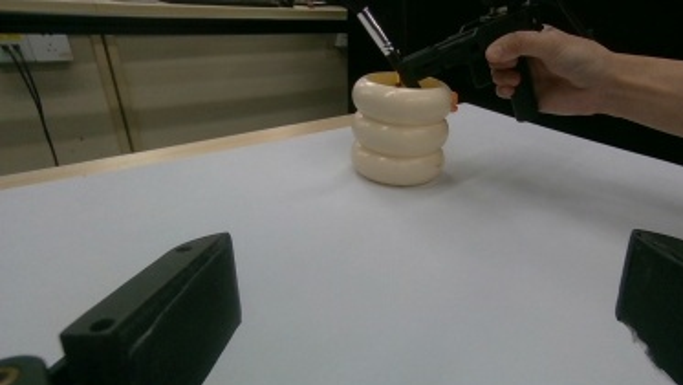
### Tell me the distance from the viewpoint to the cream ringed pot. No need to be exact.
0.38 metres

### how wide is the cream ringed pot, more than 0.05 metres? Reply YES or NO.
YES

